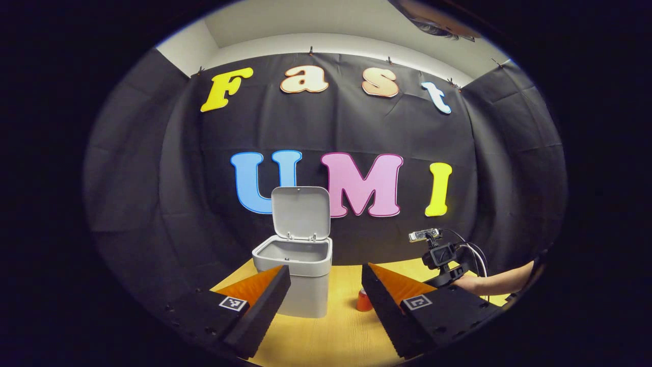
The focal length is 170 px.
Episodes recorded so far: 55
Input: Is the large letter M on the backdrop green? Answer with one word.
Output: No
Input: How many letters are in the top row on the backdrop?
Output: There are four letters in the top row.
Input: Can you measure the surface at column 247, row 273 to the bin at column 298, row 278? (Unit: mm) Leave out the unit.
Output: 507
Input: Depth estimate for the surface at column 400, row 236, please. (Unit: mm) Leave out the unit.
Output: 730
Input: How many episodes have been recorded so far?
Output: 55 episodes
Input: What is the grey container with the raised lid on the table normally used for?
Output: It is normally used for holding rubbish.
